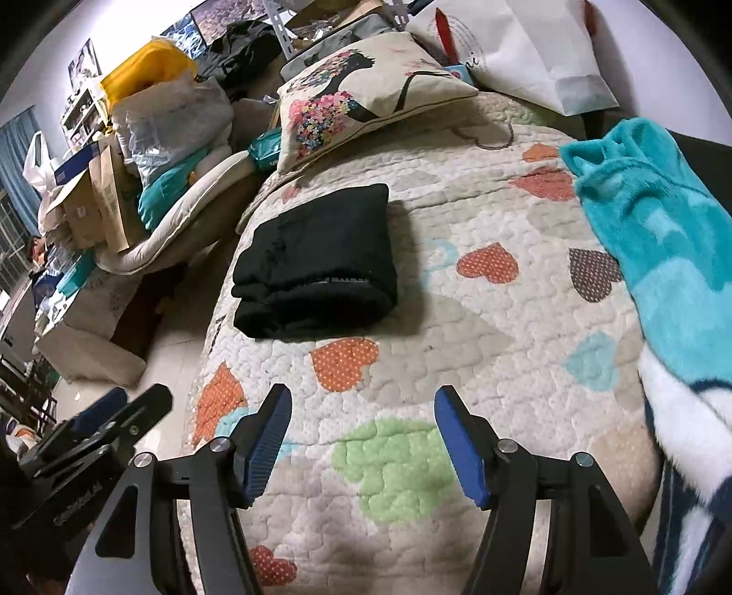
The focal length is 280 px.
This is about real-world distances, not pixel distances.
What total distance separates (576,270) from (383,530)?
28.4 centimetres

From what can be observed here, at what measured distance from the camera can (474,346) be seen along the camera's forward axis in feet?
0.72

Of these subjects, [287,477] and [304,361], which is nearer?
[287,477]

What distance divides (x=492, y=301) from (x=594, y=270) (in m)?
0.12

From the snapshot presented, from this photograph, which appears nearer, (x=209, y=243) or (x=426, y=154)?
(x=426, y=154)

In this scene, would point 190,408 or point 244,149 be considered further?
point 244,149

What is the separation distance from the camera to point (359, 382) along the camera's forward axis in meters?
0.23

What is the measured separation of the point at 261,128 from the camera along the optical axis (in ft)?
2.30

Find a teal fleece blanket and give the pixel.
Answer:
(654, 229)

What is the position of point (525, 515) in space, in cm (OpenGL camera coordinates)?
(3.9, -4.8, -4.6)

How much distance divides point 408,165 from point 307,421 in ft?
1.34

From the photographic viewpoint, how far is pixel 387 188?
1.075ft

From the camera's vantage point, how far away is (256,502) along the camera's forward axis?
0.18 m

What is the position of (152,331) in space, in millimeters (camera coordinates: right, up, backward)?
(-946, -79, -1013)

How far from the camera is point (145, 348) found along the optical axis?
971 mm

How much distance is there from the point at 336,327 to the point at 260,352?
8.8cm

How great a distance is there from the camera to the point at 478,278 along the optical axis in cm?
25.9

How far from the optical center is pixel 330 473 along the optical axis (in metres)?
0.18
